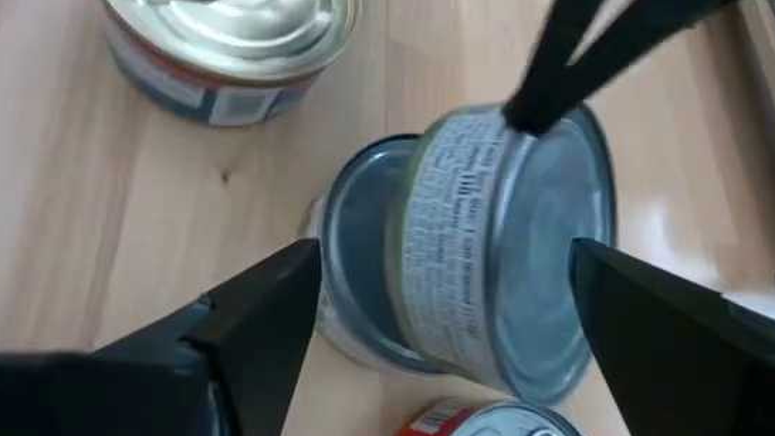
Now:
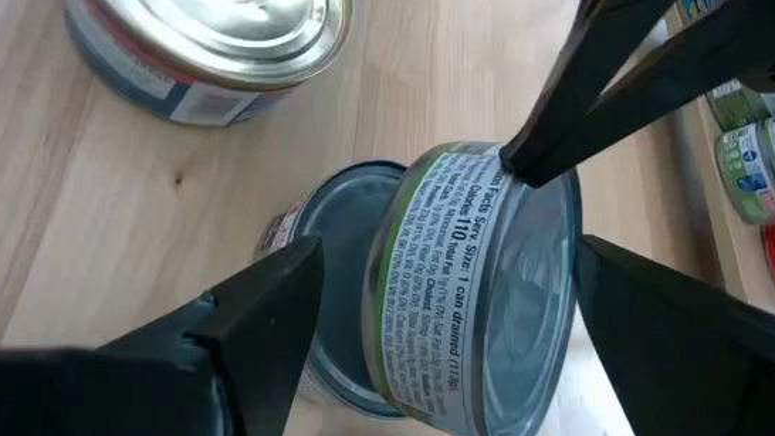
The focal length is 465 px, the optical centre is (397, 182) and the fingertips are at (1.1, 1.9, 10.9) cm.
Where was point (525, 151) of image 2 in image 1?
[519, 100]
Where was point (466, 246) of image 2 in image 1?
[471, 200]
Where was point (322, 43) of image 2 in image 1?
[335, 29]
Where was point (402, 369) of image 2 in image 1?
[425, 322]
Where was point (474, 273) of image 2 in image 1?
[481, 224]
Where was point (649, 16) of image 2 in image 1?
out of view
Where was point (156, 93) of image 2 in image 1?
[192, 102]
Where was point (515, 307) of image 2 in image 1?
[538, 255]
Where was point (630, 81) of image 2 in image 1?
[623, 13]
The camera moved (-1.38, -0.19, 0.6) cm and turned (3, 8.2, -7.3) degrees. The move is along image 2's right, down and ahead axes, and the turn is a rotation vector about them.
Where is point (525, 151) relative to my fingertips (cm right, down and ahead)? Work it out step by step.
Match in image 1: (519, 100)
Lens distortion: small
With the camera's turn undone = (519, 100) rotated by (-3, -8.2, 7.3) degrees = (457, 138)
Parallax in x = 457 - 525 = -68 px
Pixels from centre = 457 - 397 = 60 px
Depth = (focal length × move right - pixels from centre × move ahead) / parallax = (465 × (-1.38) - 60 × 0.6) / (-68) = (-641.7 - 36) / (-68) = -677.7 / (-68) = 10.0 cm
Right of the camera = (x - centre x) × depth / focal length = (525 - 397) × 10.0 / 465 = 2.8 cm
Down from the camera = (y - centre y) × depth / focal length = (151 - 182) × 10.0 / 465 = -0.7 cm
Offset = (right, down, depth) - fingertips = (2.8, -0.7, 10.0) - (1.1, 1.9, 10.9) = (1.7, -2.6, -0.9) cm
If I closed now, would that point be between the fingertips? no
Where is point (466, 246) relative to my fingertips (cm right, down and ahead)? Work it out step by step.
Match in image 1: (471, 200)
Lens distortion: small
With the camera's turn undone = (471, 200) rotated by (-3, -8.2, 7.3) degrees = (400, 229)
Parallax in x = 400 - 466 = -66 px
Pixels from centre = 400 - 397 = 3 px
Depth = (focal length × move right - pixels from centre × move ahead) / parallax = (465 × (-1.38) - 3 × 0.6) / (-66) = (-641.7 - 1.8) / (-66) = -643.5 / (-66) = 9.8 cm
Right of the camera = (x - centre x) × depth / focal length = (466 - 397) × 9.8 / 465 = 1.5 cm
Down from the camera = (y - centre y) × depth / focal length = (246 - 182) × 9.8 / 465 = 1.3 cm
Offset = (right, down, depth) - fingertips = (1.5, 1.3, 9.8) - (1.1, 1.9, 10.9) = (0.4, -0.6, -1.1) cm
If I closed now, would that point be between the fingertips? yes
